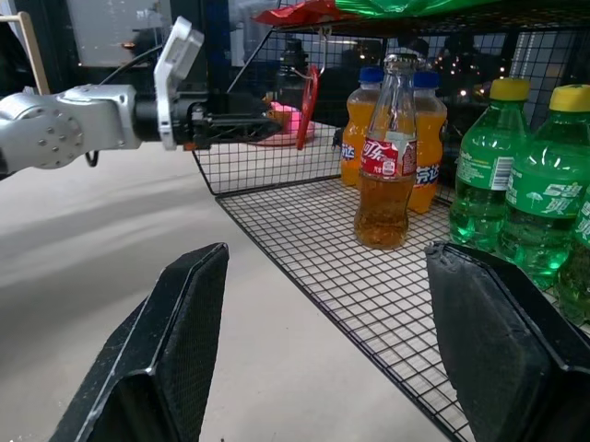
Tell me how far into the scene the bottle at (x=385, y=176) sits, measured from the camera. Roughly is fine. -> Approx. 13 in
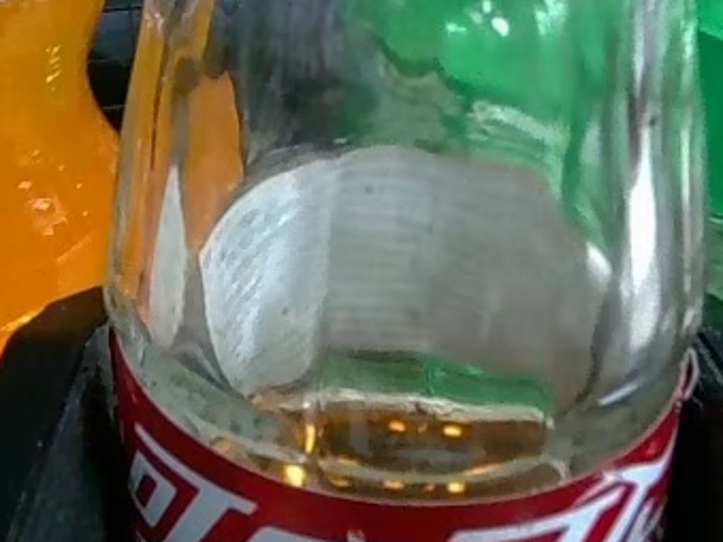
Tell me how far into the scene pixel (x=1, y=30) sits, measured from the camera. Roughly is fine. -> Approx. 5 in
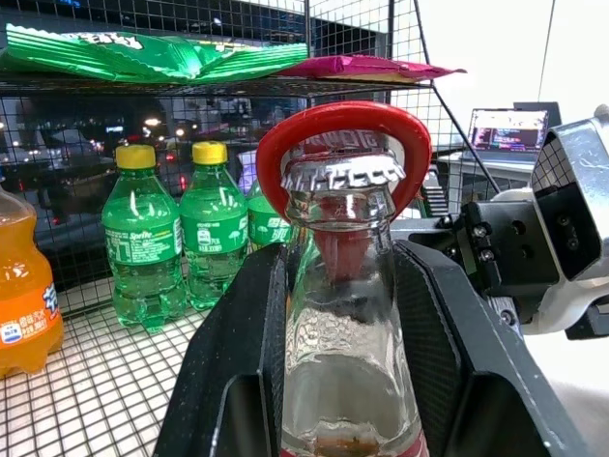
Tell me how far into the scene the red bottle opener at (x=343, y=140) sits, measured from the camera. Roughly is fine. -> Approx. 4 in
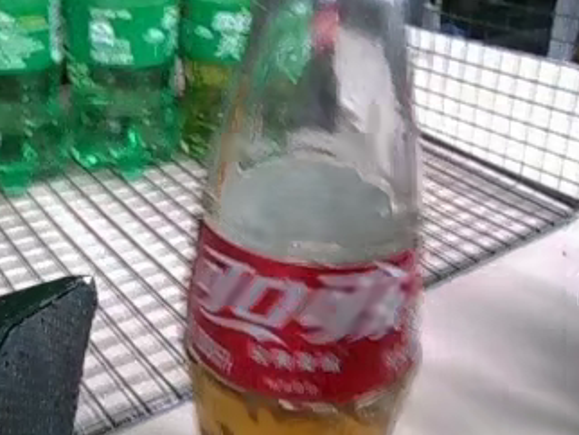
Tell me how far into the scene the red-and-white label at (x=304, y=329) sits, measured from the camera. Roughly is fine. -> Approx. 6 in
